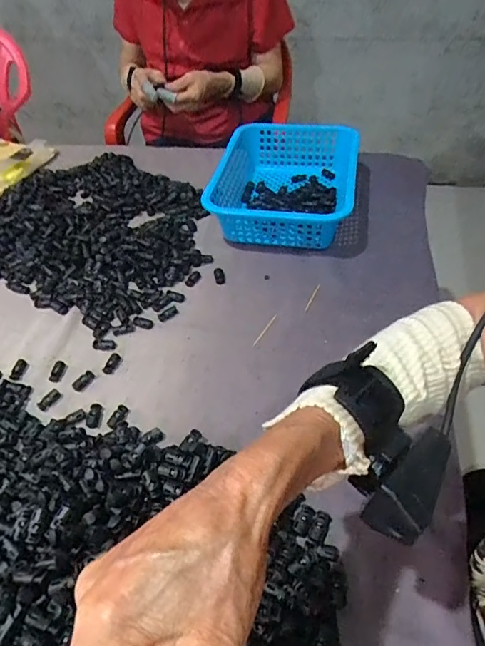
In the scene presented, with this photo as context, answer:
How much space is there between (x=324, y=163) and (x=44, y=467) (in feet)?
2.270

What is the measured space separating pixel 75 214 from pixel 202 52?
66.0cm

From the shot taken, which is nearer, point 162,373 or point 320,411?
point 320,411

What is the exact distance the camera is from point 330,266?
2.219 ft

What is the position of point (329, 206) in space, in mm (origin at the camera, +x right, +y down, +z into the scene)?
(142, -190, 737)

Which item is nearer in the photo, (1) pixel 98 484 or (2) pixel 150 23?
(1) pixel 98 484

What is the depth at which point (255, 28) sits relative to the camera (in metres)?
1.049

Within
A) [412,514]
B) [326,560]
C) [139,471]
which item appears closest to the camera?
[412,514]

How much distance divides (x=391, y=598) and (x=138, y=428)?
0.289 meters

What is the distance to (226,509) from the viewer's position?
0.637 ft

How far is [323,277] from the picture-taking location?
65.4 cm

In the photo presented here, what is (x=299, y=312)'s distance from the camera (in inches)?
24.33

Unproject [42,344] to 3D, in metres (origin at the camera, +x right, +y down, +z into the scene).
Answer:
(-0.262, 0.028, 0.594)

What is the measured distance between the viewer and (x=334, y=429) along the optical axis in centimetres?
23.9

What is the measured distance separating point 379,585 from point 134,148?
91.9 centimetres

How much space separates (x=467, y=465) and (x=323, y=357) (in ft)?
2.216

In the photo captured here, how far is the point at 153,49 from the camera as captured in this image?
106.2cm

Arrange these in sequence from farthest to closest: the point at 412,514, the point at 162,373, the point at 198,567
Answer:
the point at 162,373, the point at 412,514, the point at 198,567

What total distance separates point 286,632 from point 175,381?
289mm

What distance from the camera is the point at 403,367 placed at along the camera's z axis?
10.99 inches

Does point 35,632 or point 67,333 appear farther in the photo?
point 67,333

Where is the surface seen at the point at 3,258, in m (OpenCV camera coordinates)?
(-0.380, -0.103, 0.722)

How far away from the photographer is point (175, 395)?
53.3 centimetres
